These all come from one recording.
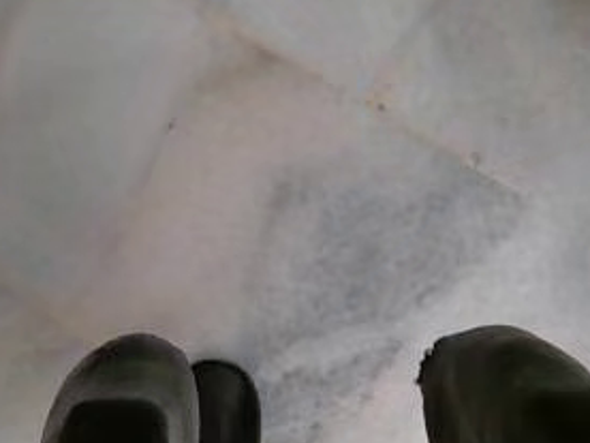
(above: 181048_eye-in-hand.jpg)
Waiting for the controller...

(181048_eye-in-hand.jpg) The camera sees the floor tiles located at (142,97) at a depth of 65.8 centimeters.
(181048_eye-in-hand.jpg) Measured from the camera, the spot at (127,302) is 64.1 centimeters away.
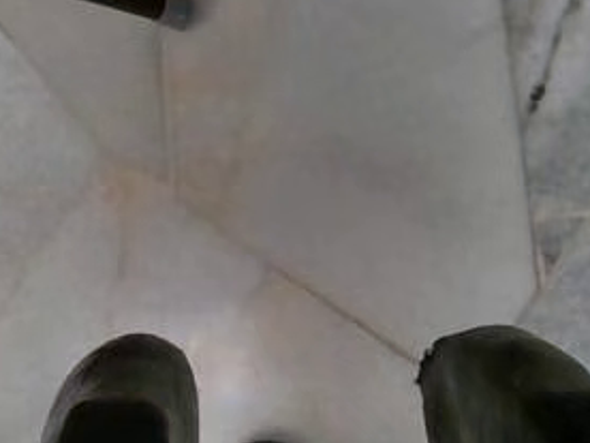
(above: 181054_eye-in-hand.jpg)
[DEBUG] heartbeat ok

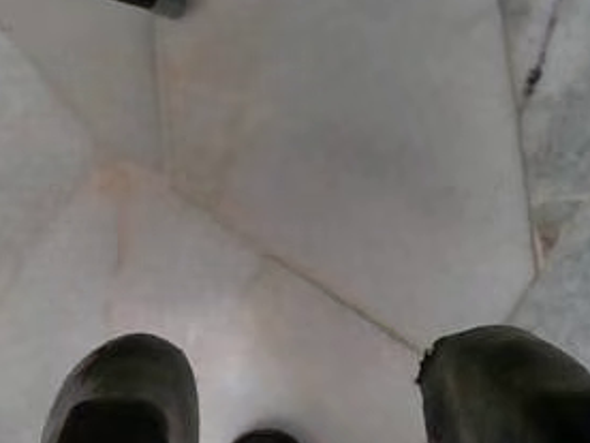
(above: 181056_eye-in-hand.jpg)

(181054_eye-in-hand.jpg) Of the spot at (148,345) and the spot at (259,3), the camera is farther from the spot at (259,3).
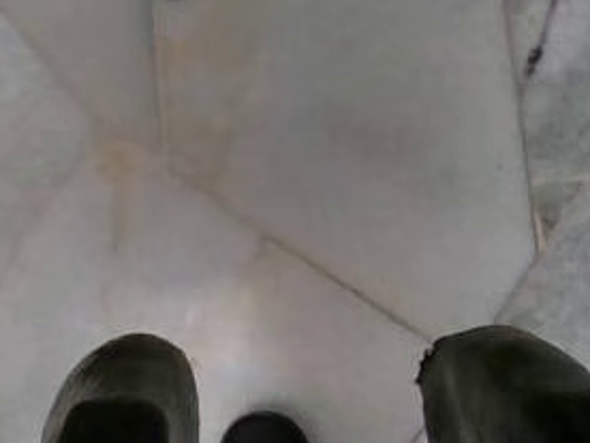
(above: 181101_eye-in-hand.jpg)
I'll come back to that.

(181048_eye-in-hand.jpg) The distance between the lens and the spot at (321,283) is 64.8 centimeters.
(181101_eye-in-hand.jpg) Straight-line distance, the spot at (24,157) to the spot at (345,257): 25.0 centimeters.
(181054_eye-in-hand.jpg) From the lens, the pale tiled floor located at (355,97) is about 65.8 centimeters away.
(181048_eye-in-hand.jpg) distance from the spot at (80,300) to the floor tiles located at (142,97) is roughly 16.2 centimeters
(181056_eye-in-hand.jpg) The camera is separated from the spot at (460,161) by 65.4 centimeters.
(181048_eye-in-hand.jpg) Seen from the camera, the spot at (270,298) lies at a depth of 64.6 centimeters.
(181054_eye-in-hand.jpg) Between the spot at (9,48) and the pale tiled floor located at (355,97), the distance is 26.6 centimeters.
